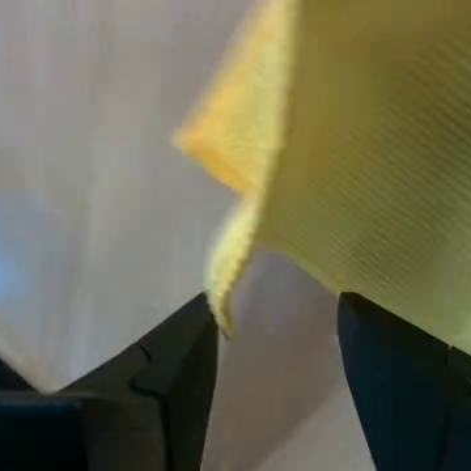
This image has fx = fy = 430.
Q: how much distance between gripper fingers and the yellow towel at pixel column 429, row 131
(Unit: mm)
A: 55
